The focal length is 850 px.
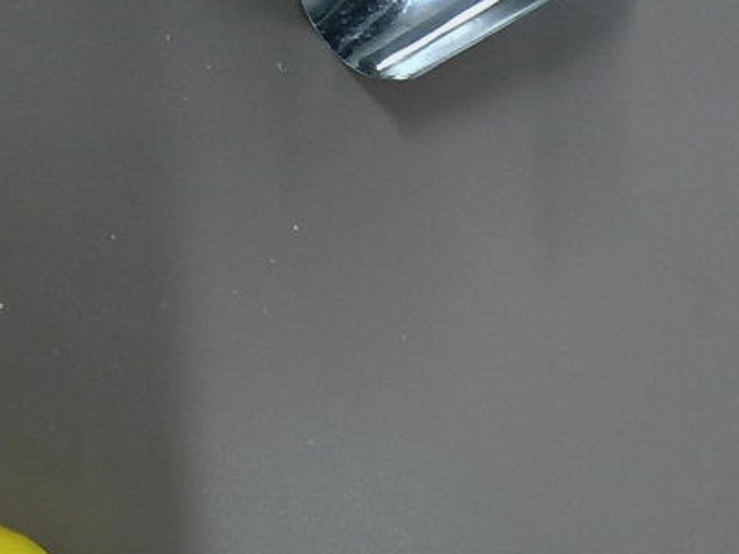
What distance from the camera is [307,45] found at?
337 mm

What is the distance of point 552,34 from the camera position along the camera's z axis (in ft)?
1.105

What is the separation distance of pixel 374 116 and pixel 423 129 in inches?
0.80

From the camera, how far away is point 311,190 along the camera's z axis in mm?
339

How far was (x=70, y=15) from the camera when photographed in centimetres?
33.6

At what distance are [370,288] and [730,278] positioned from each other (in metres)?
0.149

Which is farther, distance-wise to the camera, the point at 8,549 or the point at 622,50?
the point at 622,50

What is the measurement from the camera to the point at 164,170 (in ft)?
1.111

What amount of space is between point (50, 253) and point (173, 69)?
86 millimetres

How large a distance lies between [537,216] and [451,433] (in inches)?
3.74

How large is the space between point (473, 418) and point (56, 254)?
177 mm

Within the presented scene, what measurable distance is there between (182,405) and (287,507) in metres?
0.059

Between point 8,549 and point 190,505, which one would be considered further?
point 190,505

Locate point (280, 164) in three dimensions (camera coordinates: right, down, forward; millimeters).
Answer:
(-35, -44, 339)

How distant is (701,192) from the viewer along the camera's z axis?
340mm

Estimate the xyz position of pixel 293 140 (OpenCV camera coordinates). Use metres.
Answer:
(-0.030, -0.053, 0.338)

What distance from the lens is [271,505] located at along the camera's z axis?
1.131 ft

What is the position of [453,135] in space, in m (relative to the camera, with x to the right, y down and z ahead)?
(0.033, -0.056, 0.338)

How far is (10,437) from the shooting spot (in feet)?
1.124

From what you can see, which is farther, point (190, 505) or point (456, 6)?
point (190, 505)

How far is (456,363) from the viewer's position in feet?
1.124
